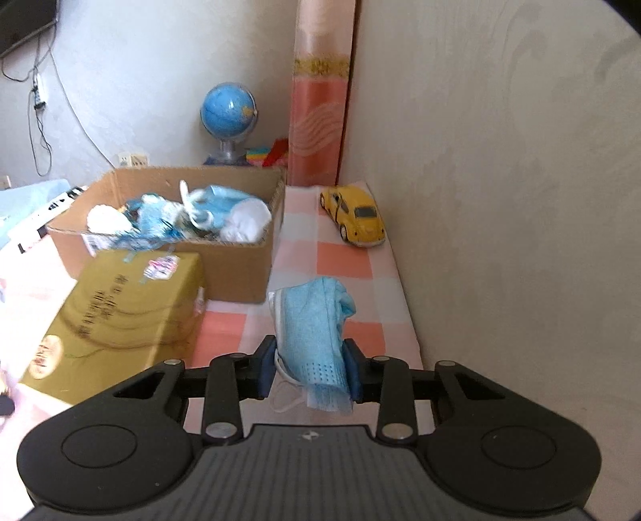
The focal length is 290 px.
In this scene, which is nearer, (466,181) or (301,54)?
(466,181)

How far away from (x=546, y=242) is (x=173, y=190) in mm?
354

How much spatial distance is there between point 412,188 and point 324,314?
199 mm

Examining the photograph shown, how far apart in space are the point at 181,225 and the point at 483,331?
9.76 inches

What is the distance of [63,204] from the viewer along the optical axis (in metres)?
0.340

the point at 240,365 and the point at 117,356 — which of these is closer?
the point at 240,365

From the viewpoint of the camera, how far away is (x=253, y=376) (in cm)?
9.0

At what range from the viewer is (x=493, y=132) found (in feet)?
0.460

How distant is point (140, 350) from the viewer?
0.137 m

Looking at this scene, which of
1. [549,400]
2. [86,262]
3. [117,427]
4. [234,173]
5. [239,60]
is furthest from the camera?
[239,60]

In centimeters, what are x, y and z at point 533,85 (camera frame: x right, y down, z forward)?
(11.3, -9.6, 9.6)

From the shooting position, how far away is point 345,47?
0.591 m

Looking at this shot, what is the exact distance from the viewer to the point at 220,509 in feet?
0.114

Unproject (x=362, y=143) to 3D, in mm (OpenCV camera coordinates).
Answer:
(98, -251, 530)

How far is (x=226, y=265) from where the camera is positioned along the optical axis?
0.219 metres

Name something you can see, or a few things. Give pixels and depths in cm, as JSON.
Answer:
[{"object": "blue face mask", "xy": [317, 325], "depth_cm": 13.1}, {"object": "cardboard box", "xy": [240, 265], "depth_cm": 21.9}, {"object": "globe", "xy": [228, 108], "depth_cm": 86.8}, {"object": "yellow toy car", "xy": [357, 217], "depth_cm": 31.9}]

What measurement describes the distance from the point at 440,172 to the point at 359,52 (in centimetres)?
55.4

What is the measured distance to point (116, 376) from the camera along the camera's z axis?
0.123 metres
